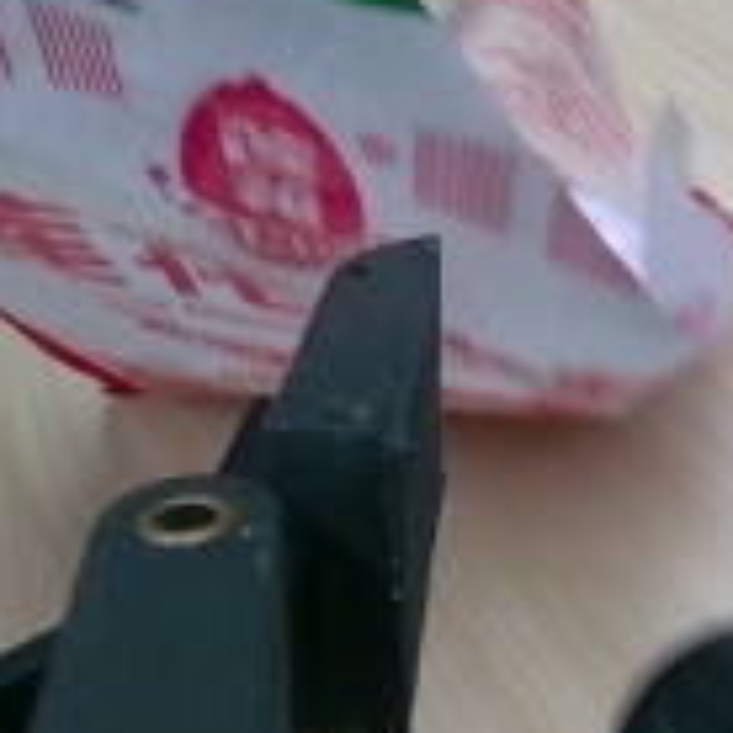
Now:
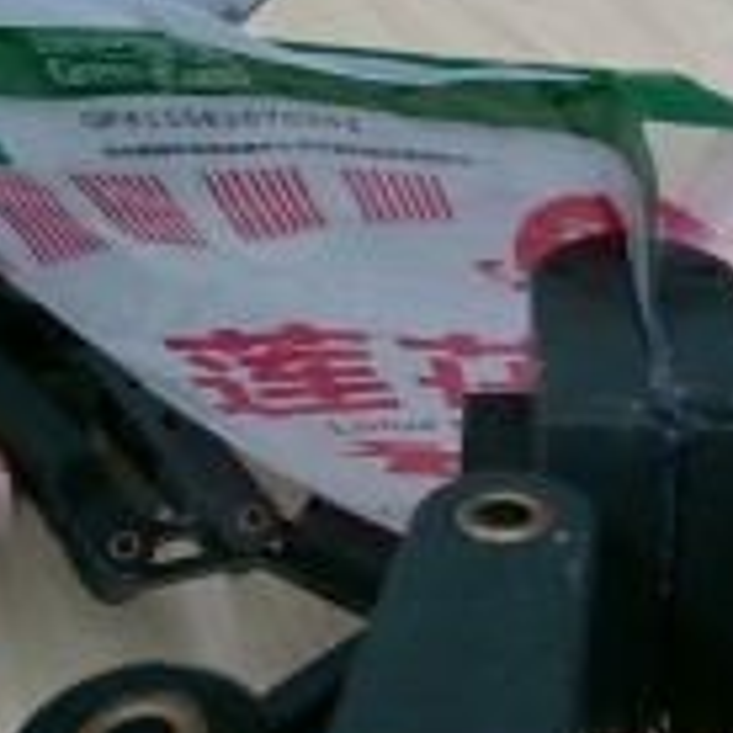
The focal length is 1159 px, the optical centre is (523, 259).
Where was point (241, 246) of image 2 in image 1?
out of view
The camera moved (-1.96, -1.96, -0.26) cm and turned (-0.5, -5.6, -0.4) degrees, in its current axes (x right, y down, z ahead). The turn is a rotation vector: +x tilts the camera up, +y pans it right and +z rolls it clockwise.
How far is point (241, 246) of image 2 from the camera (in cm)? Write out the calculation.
In image 1: out of view, so can't triangulate
Depth ≈ 13.4 cm
